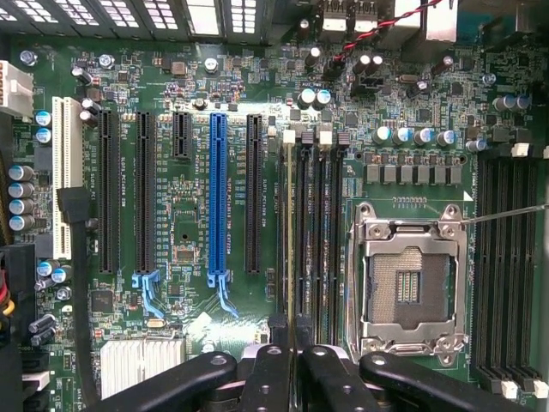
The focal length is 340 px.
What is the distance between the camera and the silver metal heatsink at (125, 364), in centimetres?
18.8cm

